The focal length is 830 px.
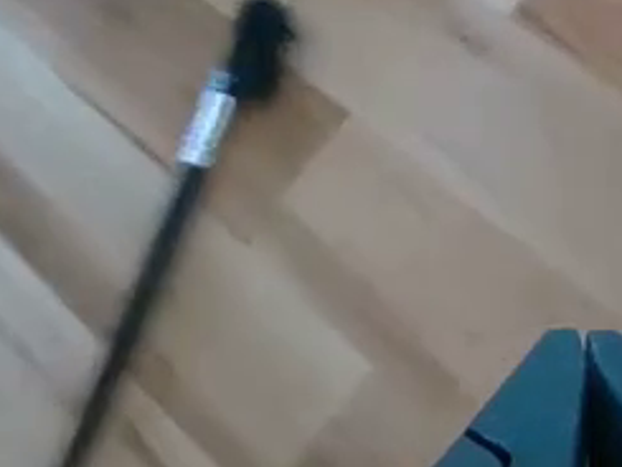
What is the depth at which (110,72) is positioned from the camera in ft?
0.834

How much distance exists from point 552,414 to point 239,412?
141mm

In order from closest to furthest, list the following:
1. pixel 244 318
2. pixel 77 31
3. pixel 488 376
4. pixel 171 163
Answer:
1. pixel 488 376
2. pixel 244 318
3. pixel 171 163
4. pixel 77 31

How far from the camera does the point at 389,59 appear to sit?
0.703 ft

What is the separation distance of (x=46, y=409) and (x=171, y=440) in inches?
1.50

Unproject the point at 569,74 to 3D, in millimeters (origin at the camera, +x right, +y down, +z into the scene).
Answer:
(62, -39, 191)

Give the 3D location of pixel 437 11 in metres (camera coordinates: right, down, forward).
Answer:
(0.033, -0.058, 0.211)

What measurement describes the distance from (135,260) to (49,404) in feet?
0.140

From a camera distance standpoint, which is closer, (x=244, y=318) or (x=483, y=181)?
(x=483, y=181)

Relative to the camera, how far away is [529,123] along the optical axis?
0.193 m

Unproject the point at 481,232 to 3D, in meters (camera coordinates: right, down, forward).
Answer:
(0.040, 0.000, 0.192)

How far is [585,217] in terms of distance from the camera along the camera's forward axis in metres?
0.181

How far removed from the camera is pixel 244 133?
22.9 cm

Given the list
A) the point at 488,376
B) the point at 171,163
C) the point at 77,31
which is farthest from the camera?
the point at 77,31

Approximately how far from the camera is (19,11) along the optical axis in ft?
0.904

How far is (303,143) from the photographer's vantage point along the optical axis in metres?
0.220

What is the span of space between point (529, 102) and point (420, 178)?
33mm

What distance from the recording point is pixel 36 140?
260mm

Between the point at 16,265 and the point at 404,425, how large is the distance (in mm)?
122

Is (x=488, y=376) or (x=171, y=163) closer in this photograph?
(x=488, y=376)

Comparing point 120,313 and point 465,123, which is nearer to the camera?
point 465,123

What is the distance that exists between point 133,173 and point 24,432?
0.238 feet

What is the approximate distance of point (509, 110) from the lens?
19.6 cm
